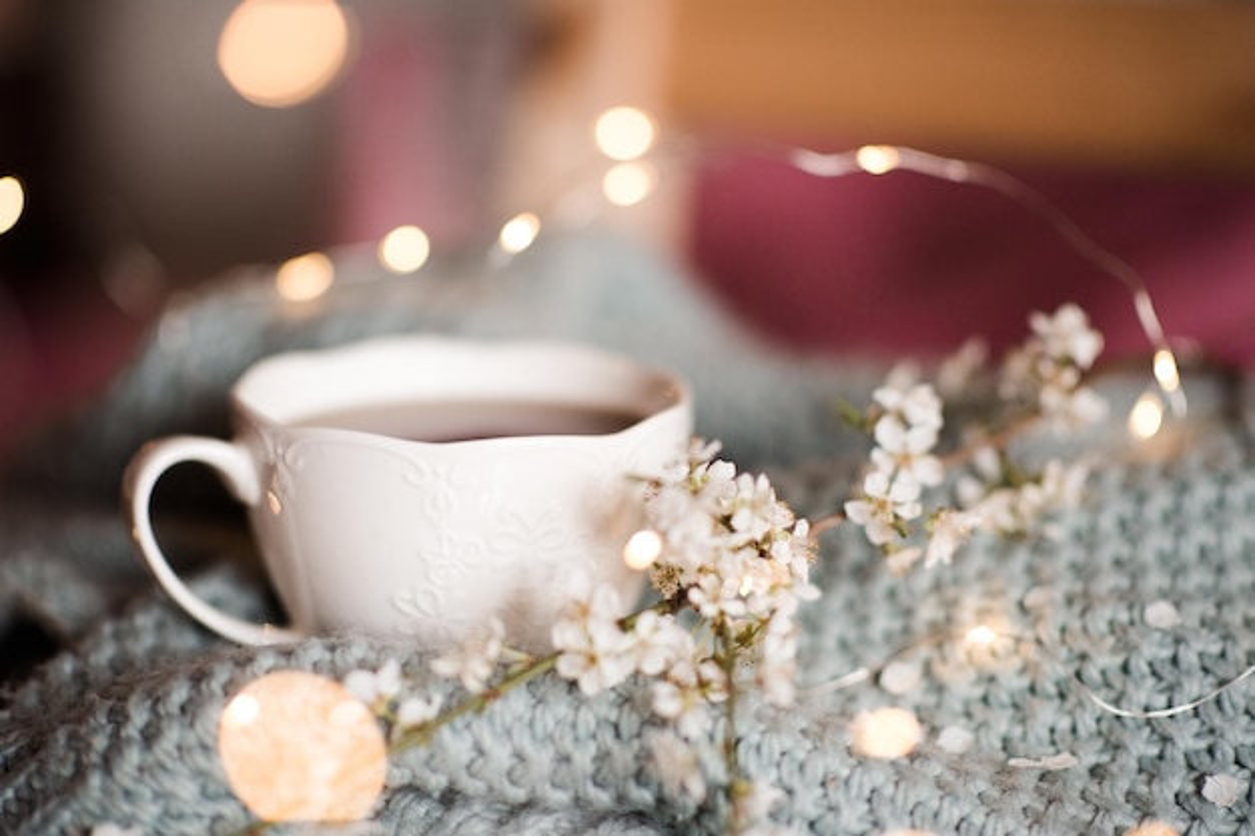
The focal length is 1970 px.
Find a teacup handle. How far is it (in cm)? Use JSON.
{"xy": [147, 540], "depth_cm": 42.3}
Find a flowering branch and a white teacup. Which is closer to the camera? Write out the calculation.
Flowering branch: pixel (979, 448), depth ≈ 46.5 cm
White teacup: pixel (430, 482), depth ≈ 40.1 cm
Compare the depths: 40.1 < 46.5
Closer: white teacup
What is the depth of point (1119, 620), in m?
0.426
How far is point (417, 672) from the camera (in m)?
0.392
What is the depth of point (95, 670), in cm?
43.3
